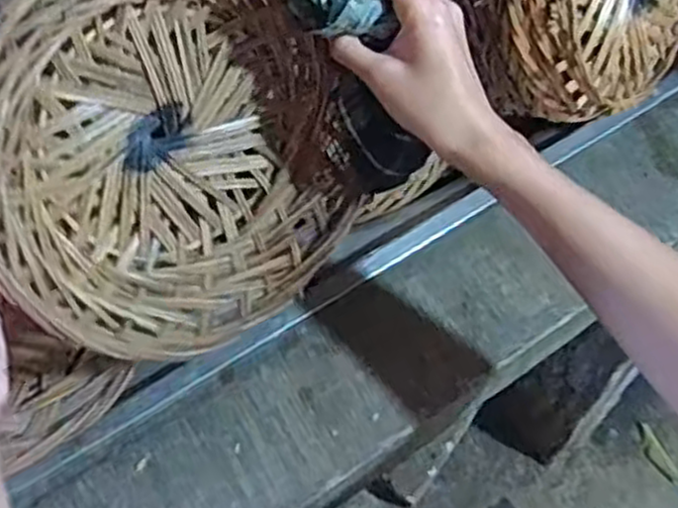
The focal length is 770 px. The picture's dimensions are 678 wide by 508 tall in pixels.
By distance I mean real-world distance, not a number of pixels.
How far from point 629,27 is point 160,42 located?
35.3 centimetres

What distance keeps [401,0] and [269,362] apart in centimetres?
26.0

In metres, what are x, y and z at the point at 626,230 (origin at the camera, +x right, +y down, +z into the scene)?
(0.143, -0.014, 0.394)

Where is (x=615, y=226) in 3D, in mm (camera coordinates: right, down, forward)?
(137, -16, 393)

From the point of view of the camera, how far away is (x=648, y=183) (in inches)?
23.91

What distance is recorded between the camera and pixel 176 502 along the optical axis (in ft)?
1.600

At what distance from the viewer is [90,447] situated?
1.648ft

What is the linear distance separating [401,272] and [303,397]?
0.113m

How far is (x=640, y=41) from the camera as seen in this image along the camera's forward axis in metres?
0.580

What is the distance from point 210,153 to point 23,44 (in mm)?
131

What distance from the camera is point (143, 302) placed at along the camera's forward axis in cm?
44.1

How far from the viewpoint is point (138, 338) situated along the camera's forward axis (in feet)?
1.415

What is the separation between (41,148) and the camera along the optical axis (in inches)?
15.65

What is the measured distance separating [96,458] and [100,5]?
0.279 meters

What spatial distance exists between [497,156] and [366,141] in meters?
0.079

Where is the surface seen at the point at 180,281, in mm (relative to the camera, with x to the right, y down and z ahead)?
(-93, 14, 455)

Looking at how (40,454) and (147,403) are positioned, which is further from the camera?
(147,403)

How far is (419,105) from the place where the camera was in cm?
39.6

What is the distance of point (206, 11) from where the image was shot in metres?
0.418
